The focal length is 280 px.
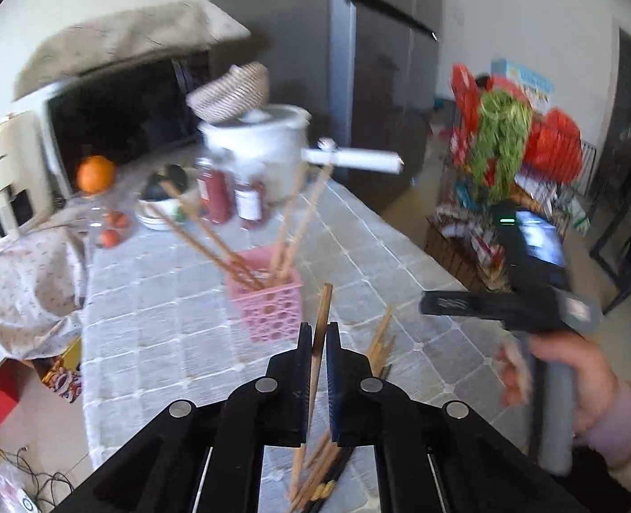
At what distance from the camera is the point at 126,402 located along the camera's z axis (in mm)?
252

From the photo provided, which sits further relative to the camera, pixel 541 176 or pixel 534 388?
pixel 541 176

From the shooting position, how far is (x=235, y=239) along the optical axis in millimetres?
499

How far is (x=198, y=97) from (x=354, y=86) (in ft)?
1.22

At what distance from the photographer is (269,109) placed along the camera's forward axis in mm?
572

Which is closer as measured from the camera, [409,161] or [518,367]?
[518,367]

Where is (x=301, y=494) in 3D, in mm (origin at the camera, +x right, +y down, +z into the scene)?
(-15, 225, 188)

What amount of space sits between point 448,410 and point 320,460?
0.752 ft

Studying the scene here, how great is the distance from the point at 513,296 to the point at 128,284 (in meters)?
0.53

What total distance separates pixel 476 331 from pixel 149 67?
2.713 feet

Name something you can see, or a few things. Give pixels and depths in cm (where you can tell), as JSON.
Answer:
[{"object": "single brown wooden chopstick", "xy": [321, 325]}, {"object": "pink perforated plastic holder", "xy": [272, 307], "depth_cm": 29.8}]

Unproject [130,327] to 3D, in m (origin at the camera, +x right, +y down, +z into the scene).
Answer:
(-0.281, 0.105, 0.339)

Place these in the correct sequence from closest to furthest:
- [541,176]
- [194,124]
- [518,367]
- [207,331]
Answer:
[518,367] < [207,331] < [541,176] < [194,124]

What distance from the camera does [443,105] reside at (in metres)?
2.12

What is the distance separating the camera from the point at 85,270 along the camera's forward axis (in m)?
0.49

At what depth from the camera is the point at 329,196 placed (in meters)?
0.61

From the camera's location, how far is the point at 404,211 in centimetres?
115.8

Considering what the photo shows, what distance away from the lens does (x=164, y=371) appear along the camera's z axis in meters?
0.29
